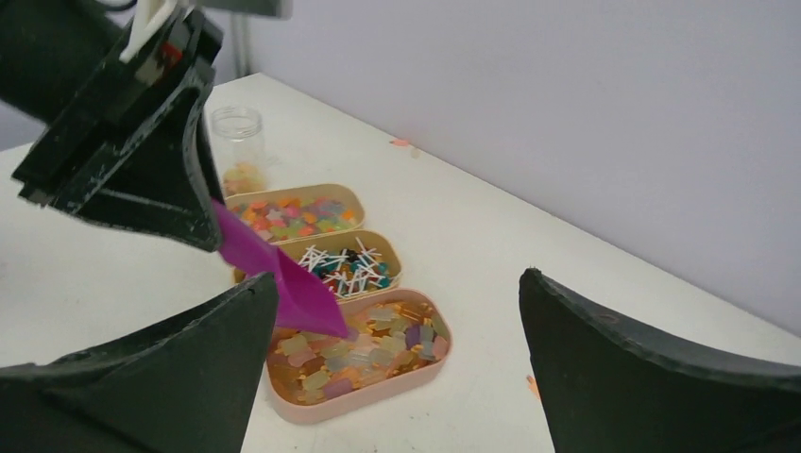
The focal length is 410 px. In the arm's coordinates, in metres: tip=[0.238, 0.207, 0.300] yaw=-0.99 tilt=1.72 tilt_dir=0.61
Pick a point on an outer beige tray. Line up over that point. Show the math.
Outer beige tray: pixel (298, 414)
Where the gripper would land: below the image
Error right in the image ≈ -0.051 m
Error up in the image ≈ 0.060 m
Image right, in the arm's axes = (cos(yaw), sin(yaw)) = (cos(-0.99), sin(-0.99)) = (0.549, -0.836)
Image up, in the arm's axes = (-sin(yaw), cos(yaw)) = (0.836, 0.549)
Move = error right × image right + error up × image up = -0.051 × (0.549, -0.836) + 0.060 × (0.836, 0.549) = (0.022, 0.076) m
Target = tip + move = (0.238, 0.207) + (0.022, 0.076) = (0.260, 0.283) m
Length of the move = √(0.022² + 0.076²) = 0.079 m
Already lined up (within 0.02 m)? 0.079 ≥ 0.02, so no
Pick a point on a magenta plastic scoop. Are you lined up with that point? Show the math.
Magenta plastic scoop: pixel (310, 311)
Where the gripper would land: below the image
Error right in the image ≈ -0.047 m
Error up in the image ≈ 0.093 m
Image right, in the arm's axes = (cos(yaw), sin(yaw)) = (cos(-0.99), sin(-0.99)) = (0.549, -0.836)
Image up, in the arm's axes = (-sin(yaw), cos(yaw)) = (0.836, 0.549)
Move = error right × image right + error up × image up = -0.047 × (0.549, -0.836) + 0.093 × (0.836, 0.549) = (0.052, 0.090) m
Target = tip + move = (0.238, 0.207) + (0.052, 0.090) = (0.290, 0.297) m
Length of the move = √(0.052² + 0.090²) = 0.104 m
Lined up (within 0.02 m)? 0.104 ≥ 0.02, so no
